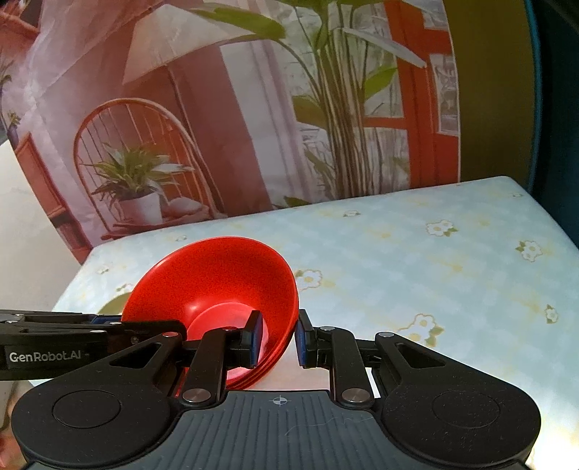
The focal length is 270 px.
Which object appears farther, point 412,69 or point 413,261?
point 412,69

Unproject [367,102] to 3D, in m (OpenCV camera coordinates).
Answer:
(0.148, -0.249, 0.382)

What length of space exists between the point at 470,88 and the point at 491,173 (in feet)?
0.604

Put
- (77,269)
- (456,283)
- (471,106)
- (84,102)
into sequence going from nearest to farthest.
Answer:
(456,283) → (471,106) → (84,102) → (77,269)

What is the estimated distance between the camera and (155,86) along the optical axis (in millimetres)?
413

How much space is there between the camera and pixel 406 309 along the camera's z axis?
24.8 cm

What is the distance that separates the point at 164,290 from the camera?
0.174m

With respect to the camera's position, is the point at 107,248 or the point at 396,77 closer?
the point at 396,77

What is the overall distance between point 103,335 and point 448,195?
477 mm

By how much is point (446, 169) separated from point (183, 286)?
1.579ft

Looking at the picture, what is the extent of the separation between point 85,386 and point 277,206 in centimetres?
53.6

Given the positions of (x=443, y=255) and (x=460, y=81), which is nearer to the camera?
(x=443, y=255)

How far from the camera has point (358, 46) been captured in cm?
31.9

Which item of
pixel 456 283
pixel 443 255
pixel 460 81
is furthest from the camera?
pixel 460 81

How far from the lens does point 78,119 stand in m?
0.468

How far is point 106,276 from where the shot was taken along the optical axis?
464mm

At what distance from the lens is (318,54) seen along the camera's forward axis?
0.344m

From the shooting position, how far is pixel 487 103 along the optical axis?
1.079 ft

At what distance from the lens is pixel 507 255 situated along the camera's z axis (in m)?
0.246

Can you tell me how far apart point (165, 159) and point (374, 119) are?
0.428 metres

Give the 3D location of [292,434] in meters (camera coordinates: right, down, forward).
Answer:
(0.003, 0.036, 0.045)

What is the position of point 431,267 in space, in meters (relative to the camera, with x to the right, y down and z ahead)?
(0.178, 0.017, 0.278)

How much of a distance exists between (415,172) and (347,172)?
0.131m
